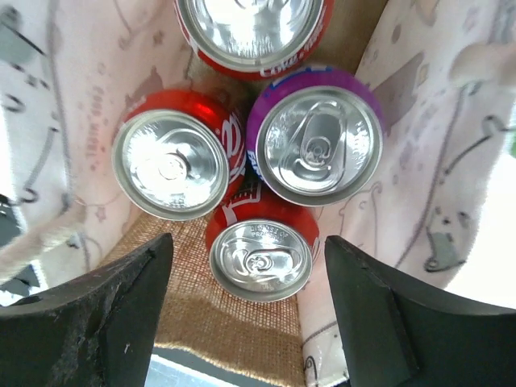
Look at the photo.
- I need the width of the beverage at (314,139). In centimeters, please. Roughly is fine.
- About 6cm.
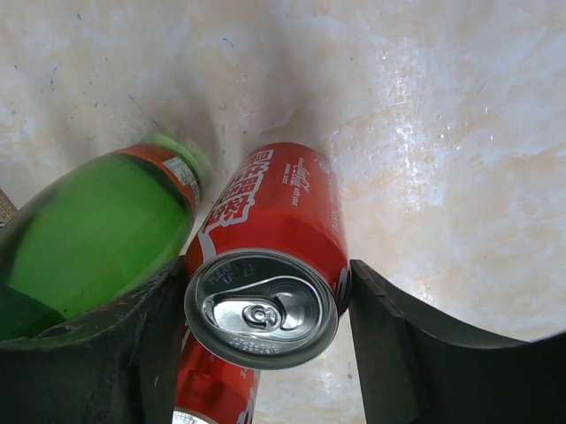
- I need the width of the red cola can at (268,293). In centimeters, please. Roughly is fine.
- About 6cm.
